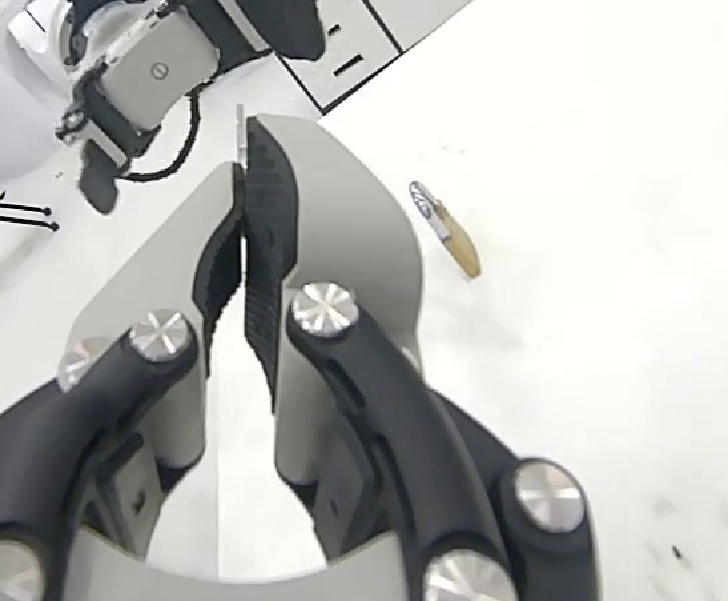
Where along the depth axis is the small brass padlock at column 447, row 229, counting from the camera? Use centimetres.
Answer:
It's 41.3 centimetres away.
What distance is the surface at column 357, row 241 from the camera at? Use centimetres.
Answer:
The camera is 9.7 centimetres from the surface at column 357, row 241.
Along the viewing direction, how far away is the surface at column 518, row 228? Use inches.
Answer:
The depth is 16.6 inches.
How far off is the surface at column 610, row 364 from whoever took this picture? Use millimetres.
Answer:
332 millimetres.
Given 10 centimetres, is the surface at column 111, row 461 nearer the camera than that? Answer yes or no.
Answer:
yes
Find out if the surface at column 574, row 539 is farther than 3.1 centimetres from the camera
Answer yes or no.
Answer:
yes
